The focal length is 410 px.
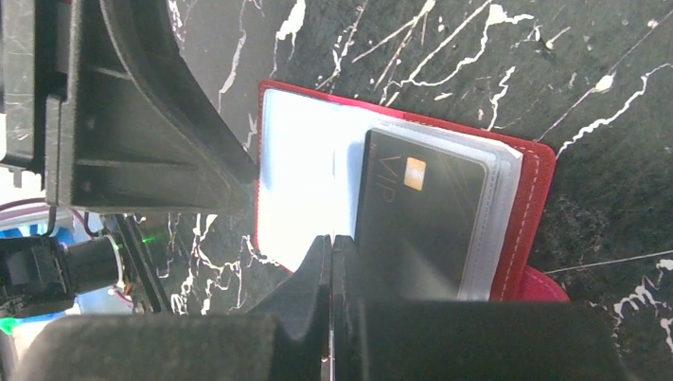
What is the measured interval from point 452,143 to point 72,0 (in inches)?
5.92

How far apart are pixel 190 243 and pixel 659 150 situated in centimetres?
33.4

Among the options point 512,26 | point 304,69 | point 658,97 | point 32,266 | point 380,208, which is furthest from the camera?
point 32,266

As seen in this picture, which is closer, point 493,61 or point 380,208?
point 493,61

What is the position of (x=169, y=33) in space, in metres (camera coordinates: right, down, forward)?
(-0.084, -0.079, 0.205)

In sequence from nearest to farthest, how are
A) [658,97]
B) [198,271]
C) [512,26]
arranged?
1. [658,97]
2. [512,26]
3. [198,271]

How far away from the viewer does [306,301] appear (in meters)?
0.084

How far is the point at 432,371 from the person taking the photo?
3.0 centimetres

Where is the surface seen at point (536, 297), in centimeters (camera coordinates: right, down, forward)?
(6.6, 3.5, 13.4)

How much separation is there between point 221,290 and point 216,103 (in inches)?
5.80

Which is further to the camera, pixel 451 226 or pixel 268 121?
pixel 268 121

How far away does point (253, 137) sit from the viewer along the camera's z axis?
0.824 feet

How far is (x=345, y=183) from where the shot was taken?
18.1cm

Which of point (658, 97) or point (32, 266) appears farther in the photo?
point (32, 266)

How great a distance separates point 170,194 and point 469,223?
140 millimetres

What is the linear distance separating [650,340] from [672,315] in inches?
0.40

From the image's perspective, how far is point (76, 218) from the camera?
580 millimetres

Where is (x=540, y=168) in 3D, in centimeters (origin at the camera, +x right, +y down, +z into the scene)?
(6.3, -0.7, 12.6)

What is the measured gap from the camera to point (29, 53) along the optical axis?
15.2cm

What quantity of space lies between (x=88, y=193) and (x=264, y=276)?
12.3 centimetres

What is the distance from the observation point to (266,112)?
0.216m

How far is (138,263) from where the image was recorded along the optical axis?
1.616ft

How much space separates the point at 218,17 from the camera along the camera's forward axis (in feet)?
0.844
